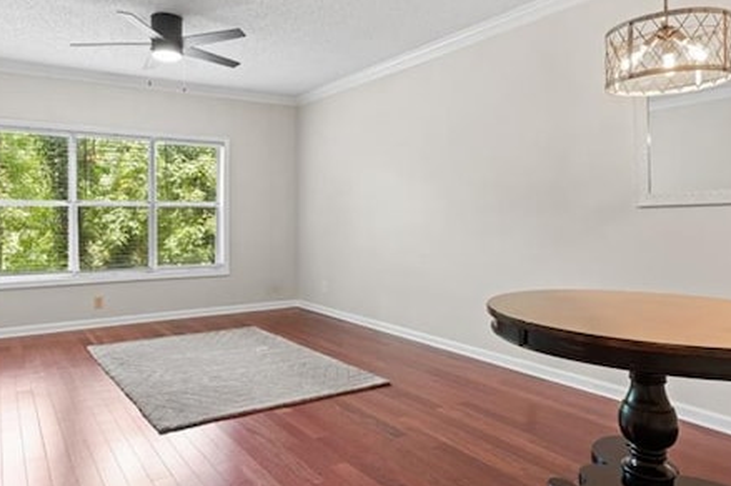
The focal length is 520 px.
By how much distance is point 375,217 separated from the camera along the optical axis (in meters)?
5.42

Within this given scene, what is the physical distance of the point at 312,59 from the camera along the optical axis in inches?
195

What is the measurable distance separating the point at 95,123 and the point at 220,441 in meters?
4.03

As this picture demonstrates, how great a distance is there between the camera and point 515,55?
4.00 metres

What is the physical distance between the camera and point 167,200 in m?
5.87

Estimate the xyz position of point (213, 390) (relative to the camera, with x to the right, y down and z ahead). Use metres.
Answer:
(-1.01, 0.98, 3.43)

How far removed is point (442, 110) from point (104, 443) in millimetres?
3593

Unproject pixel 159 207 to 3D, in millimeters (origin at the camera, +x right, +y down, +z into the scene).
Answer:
(-2363, -410, 5802)

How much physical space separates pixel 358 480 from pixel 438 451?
0.50 metres

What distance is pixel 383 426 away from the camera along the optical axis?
2.94 meters

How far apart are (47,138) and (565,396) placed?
5.20 meters

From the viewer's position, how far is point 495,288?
4.20 metres

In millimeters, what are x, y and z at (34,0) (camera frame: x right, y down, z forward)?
(-2280, -1667, 3403)

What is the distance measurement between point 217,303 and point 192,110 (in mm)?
2280

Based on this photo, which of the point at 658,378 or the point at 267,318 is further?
the point at 267,318

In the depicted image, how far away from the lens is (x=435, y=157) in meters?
4.72

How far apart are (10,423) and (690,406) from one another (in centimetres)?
385

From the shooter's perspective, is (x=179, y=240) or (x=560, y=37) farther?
(x=179, y=240)

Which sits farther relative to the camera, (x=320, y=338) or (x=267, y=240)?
(x=267, y=240)

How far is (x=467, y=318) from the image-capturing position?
4.43 m

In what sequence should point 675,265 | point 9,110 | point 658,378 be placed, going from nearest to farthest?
point 658,378 < point 675,265 < point 9,110

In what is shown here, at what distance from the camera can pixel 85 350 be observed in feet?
14.5

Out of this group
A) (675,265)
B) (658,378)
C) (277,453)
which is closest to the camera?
(658,378)
